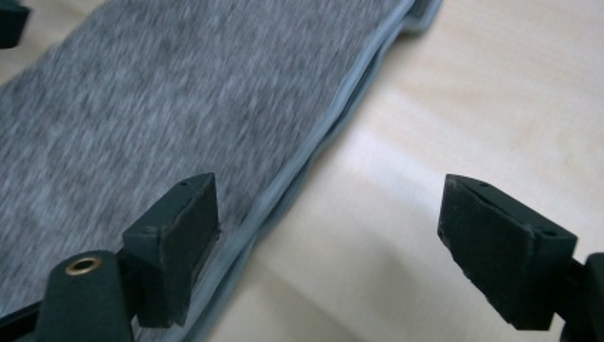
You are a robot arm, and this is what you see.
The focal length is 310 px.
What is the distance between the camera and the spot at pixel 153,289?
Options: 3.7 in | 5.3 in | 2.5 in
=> 2.5 in
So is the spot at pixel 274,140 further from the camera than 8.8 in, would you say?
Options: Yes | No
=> No
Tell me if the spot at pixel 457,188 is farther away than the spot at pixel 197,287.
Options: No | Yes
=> No
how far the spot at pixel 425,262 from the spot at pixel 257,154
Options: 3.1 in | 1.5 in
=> 3.1 in
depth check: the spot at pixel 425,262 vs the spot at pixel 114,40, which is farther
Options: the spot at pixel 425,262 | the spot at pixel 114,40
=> the spot at pixel 114,40
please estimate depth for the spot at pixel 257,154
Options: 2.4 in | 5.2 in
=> 5.2 in
